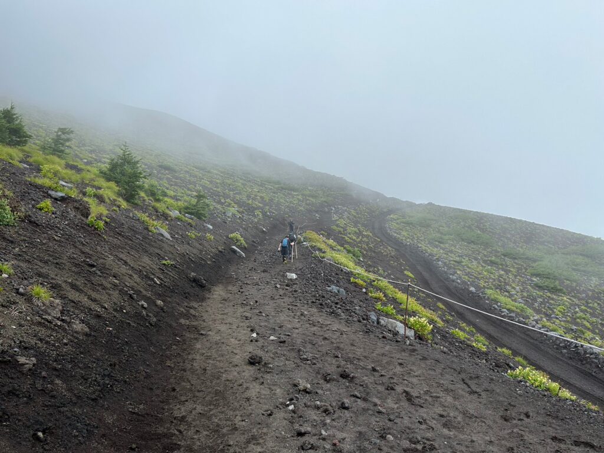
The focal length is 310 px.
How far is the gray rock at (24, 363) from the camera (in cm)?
469.1
